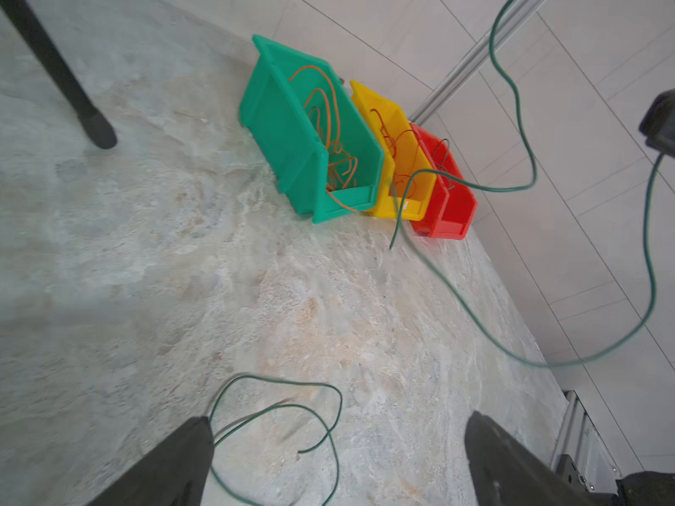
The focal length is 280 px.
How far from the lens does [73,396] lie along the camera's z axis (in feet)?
0.506

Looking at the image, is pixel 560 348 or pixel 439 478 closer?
pixel 439 478

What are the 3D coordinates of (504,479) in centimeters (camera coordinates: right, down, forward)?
(4.2, 5.4, 6.9)

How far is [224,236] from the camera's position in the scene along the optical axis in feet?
0.846

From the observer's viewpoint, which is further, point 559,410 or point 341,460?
point 559,410

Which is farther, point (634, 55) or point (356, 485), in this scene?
point (634, 55)

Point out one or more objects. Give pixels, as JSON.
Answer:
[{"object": "dark cable", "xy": [441, 150]}, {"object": "red bin", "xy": [452, 213]}]

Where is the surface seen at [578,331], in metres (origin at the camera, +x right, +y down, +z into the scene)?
(0.512, 0.157, 0.585)

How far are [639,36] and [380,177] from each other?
0.564m

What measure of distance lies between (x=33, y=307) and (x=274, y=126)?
24.1 centimetres

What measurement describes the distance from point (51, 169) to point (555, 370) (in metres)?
0.860

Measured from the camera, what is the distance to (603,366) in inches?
22.10

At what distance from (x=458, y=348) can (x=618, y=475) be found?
1.645 ft

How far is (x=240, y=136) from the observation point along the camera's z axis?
0.329 meters

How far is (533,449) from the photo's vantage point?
0.403m

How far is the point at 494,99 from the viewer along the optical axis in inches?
26.36

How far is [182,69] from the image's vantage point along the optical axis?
322 mm

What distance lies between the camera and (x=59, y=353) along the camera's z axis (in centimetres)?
15.9
